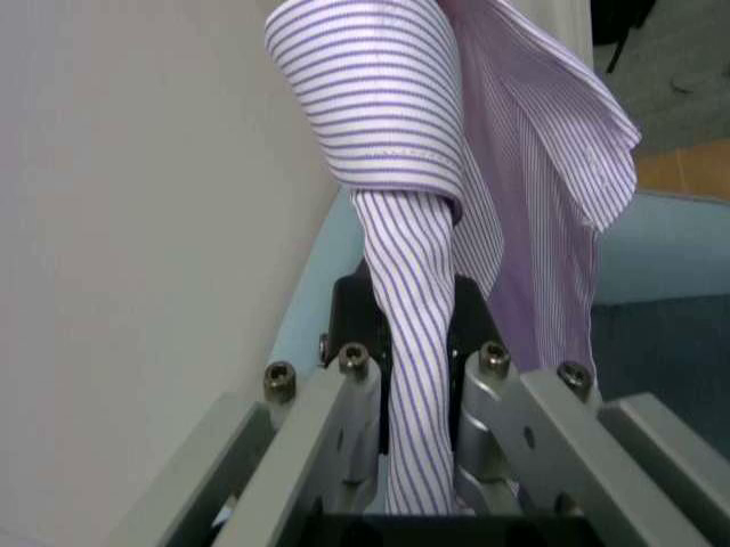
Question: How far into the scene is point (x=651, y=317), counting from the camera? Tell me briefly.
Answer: About 62.3 centimeters.

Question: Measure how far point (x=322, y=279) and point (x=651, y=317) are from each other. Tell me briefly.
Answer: roughly 57.3 centimeters

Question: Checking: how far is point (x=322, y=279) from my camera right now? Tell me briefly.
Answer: Depth: 70.2 centimeters.

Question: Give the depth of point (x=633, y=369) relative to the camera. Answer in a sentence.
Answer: It's about 60.5 centimeters away.

